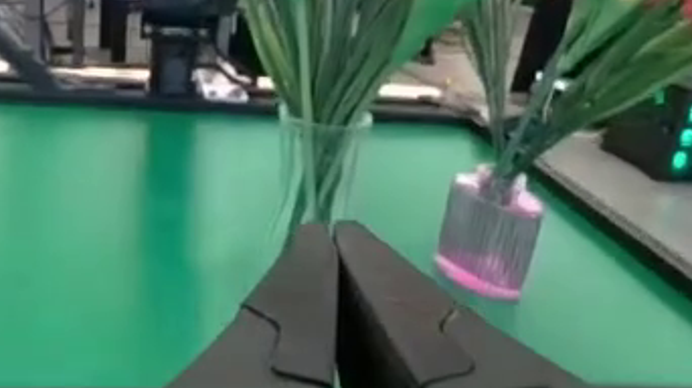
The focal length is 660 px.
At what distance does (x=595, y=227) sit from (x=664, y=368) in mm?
199

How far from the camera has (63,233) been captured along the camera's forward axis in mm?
447

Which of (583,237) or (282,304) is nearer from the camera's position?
(282,304)

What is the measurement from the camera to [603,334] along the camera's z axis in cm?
45.9

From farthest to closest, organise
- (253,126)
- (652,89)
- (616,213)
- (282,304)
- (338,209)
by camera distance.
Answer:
(253,126), (616,213), (652,89), (338,209), (282,304)

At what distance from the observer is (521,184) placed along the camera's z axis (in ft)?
1.532

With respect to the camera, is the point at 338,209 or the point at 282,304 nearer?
the point at 282,304

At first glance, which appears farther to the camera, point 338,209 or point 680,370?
point 680,370

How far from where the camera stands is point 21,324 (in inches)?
13.92

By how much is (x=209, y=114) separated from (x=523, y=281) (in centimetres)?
40.3

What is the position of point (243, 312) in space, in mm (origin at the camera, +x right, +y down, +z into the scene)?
(-11, 13, 72)

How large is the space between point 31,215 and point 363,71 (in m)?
0.303

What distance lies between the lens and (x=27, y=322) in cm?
35.6

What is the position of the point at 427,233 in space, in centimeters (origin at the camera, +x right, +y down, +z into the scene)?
(6.4, 3.1, 54.9)

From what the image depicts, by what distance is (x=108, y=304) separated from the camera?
0.386m

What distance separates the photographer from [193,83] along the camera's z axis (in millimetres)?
729

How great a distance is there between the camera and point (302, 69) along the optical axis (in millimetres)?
296

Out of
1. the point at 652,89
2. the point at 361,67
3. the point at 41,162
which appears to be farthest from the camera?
the point at 41,162

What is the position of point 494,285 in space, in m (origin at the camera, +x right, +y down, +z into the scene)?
(0.101, 0.063, 0.477)

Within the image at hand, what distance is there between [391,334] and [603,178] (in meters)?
3.367

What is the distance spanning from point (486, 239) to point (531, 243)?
28 millimetres

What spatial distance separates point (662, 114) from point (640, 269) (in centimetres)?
304.5

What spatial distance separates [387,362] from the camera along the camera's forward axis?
0.235ft
